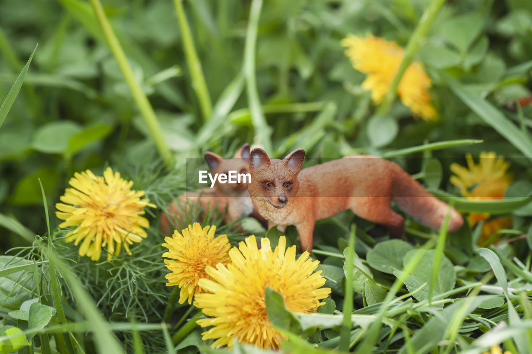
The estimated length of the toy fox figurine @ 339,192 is nine centimetres.
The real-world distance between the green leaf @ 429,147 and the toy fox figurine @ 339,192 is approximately five centimetres.
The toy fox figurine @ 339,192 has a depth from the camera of twenty-three centimetres.
